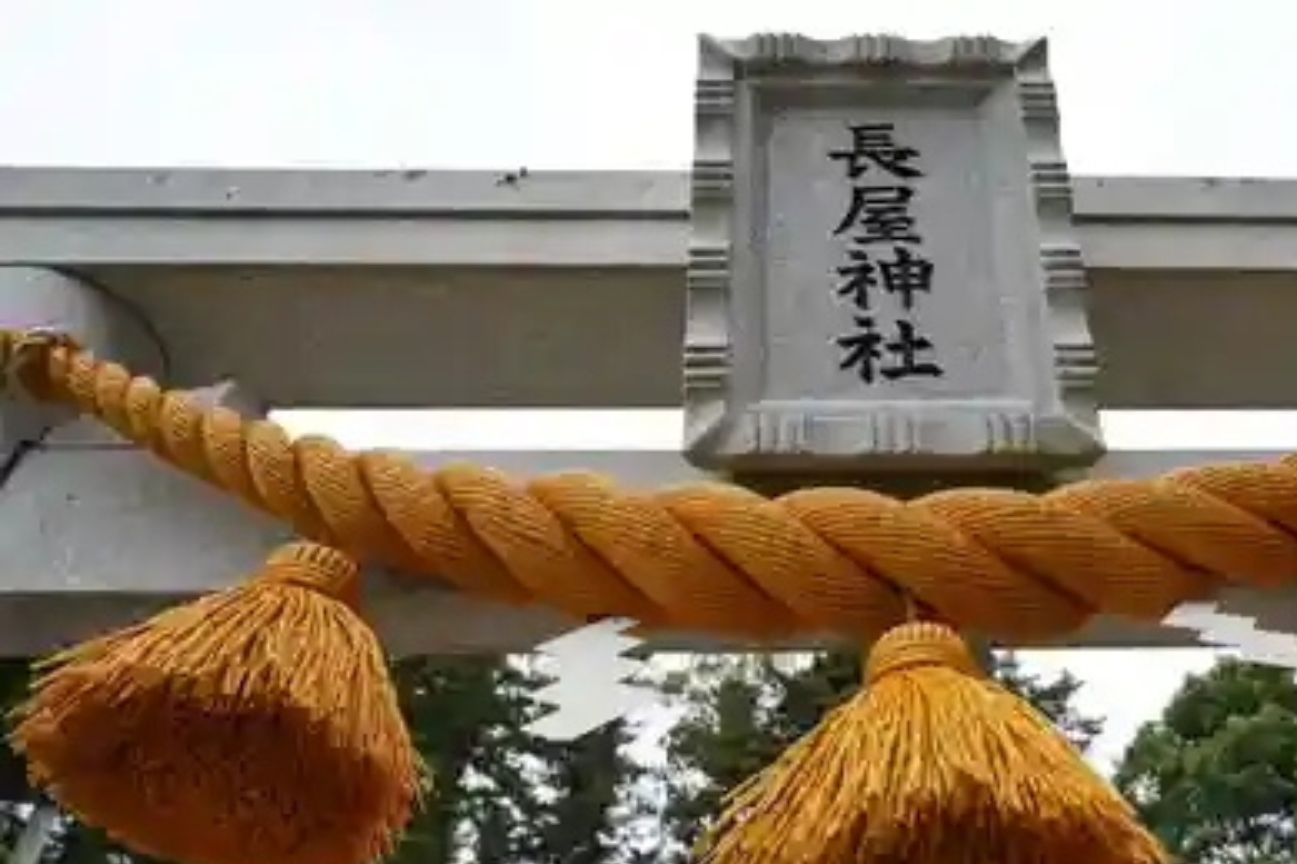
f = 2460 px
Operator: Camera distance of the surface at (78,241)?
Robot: 458 centimeters
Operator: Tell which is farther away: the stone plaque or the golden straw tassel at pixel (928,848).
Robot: the stone plaque
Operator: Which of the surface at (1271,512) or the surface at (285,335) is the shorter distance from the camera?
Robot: the surface at (1271,512)
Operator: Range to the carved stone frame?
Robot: 428 centimeters
